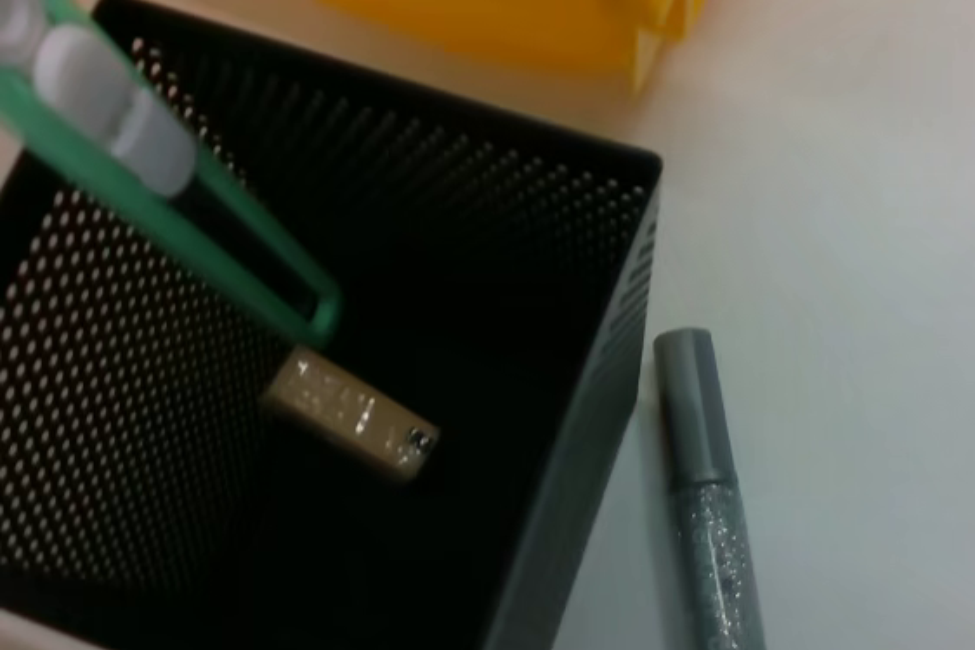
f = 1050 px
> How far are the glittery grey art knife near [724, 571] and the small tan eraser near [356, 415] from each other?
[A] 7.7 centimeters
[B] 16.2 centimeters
[A] 7.7 centimeters
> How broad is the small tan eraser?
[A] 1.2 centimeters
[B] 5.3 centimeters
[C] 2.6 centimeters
[A] 1.2 centimeters
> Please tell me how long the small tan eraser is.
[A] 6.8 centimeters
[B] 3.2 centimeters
[B] 3.2 centimeters
